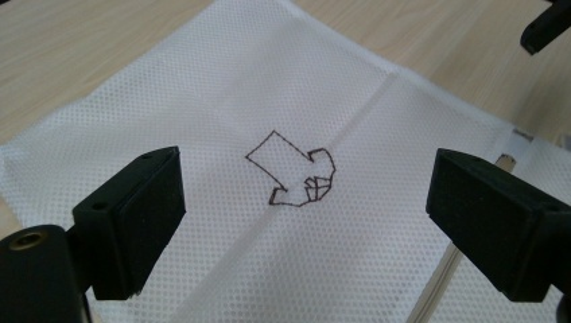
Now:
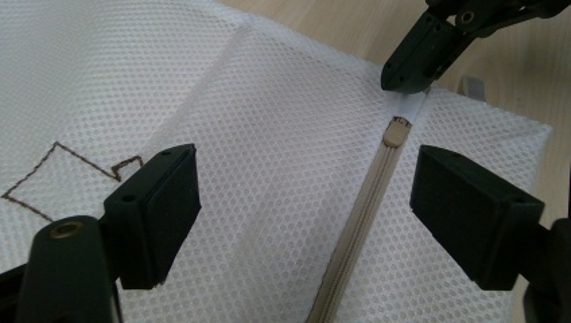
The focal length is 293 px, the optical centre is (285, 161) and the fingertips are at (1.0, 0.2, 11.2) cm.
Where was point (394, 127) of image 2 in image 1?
[502, 162]
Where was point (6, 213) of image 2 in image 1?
[247, 167]
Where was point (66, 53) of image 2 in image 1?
[274, 74]
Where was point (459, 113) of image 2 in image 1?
[557, 160]
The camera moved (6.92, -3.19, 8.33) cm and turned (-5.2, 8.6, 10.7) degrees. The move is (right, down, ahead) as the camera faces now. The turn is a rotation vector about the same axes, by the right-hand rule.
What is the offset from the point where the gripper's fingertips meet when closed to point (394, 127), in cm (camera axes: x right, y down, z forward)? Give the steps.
Match in image 1: (502, 162)
Lens distortion: small
Corrected for the turn = (502, 162) rotated by (5.2, -8.6, -10.7) degrees = (437, 103)
Parallax in x = 437 - 394 = 43 px
Pixels from centre = 437 - 285 = 152 px
Depth = (focal length * move right - pixels from centre * move ahead) / parallax = (293 * 6.92 - 152 * 8.33) / 43 = (2027.56 - 1266.16) / 43 = 761.4 / 43 = 17.7 cm
Right of the camera = (x - centre x) * depth / focal length = (394 - 285) * 17.7 / 293 = 6.6 cm
Down from the camera = (y - centre y) * depth / focal length = (127 - 161) * 17.7 / 293 = -2.1 cm
From the fingertips = (right, down, depth) - fingertips = (6.6, -2.1, 17.7) - (1.0, 0.2, 11.2) = (5.6, -2.3, 6.5) cm
Between the fingers? no
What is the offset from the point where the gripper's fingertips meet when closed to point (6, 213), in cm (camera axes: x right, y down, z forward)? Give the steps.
Match in image 1: (247, 167)
Lens distortion: small
Corrected for the turn = (247, 167) rotated by (5.2, -8.6, -10.7) degrees = (201, 152)
Parallax in x = 201 - 6 = 195 px
Pixels from centre = 201 - 285 = -84 px
Depth = (focal length * move right - pixels from centre * move ahead) / parallax = (293 * 6.92 - (-84) * 8.33) / 195 = (2027.56 - (-699.72)) / 195 = 2727.28 / 195 = 14.0 cm
Right of the camera: about -13.5 cm
Down from the camera: about 2.5 cm
From the fingertips = (right, down, depth) - fingertips = (-13.5, 2.5, 14.0) - (1.0, 0.2, 11.2) = (-14.5, 2.3, 2.8) cm
Between the fingers? no
